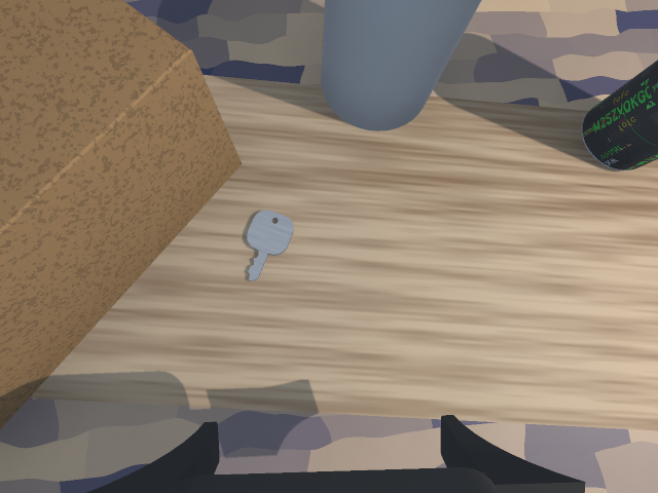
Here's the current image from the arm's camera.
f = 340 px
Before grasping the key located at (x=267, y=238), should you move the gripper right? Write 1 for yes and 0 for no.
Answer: 0
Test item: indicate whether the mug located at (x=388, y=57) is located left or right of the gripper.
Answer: right
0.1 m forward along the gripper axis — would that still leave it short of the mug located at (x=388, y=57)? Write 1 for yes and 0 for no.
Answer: 0
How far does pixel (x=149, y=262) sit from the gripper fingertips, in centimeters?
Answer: 14.5
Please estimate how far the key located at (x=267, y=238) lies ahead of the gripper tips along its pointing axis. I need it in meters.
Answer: 0.079
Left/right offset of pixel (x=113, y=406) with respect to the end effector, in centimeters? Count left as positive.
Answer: 12.2
